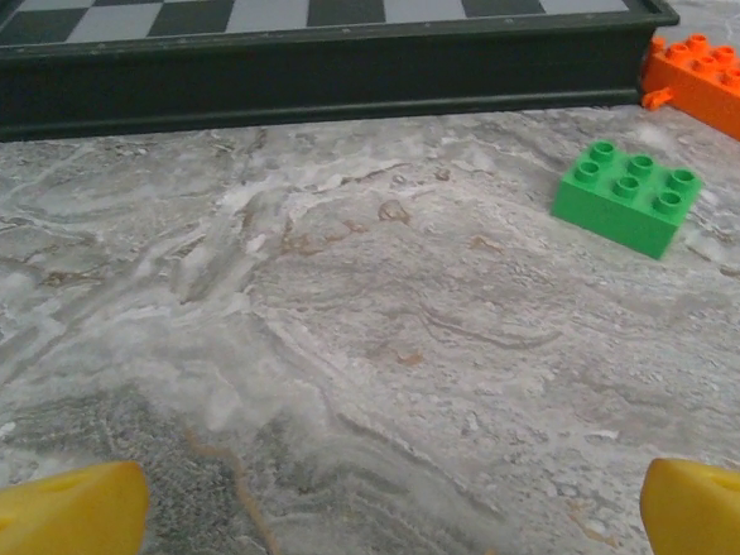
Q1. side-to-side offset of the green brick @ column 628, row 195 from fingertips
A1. 0.093 metres right

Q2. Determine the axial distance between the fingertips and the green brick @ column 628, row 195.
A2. approximately 0.124 metres

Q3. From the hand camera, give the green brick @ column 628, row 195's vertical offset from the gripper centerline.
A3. 0.027 metres up

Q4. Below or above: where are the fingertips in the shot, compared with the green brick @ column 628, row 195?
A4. below

